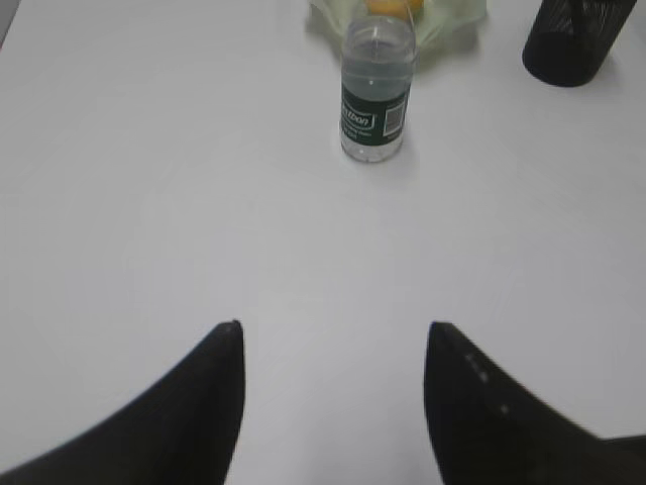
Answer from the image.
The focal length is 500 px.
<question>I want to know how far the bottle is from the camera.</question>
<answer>About 388 millimetres.</answer>
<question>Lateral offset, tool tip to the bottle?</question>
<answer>Right: 37 millimetres.</answer>
